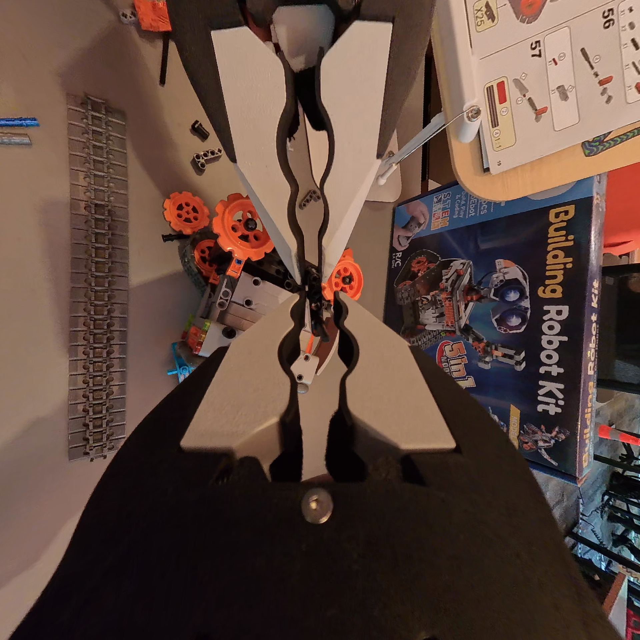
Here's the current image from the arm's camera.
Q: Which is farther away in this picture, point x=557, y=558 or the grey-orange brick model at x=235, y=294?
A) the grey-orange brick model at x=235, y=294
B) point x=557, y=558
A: A
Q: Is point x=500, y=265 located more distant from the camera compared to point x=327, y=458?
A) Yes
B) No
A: B
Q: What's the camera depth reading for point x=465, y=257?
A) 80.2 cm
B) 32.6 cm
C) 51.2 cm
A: B
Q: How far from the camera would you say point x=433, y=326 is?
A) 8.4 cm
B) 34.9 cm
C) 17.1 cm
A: B
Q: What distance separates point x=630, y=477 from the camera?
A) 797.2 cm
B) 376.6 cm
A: B
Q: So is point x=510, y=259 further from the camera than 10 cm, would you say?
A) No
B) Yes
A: B
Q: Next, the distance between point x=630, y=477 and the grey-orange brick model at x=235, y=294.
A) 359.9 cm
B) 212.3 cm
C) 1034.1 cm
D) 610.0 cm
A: D
